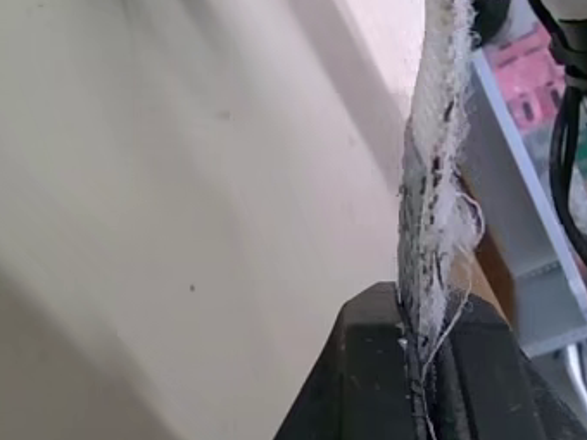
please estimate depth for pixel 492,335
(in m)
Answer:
0.074 m
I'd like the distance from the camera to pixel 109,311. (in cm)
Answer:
11.3 cm
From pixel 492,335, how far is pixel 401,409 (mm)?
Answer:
15 mm
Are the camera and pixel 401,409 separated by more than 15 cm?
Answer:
No
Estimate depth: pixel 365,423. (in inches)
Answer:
2.6 in
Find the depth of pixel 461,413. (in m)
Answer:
0.066 m
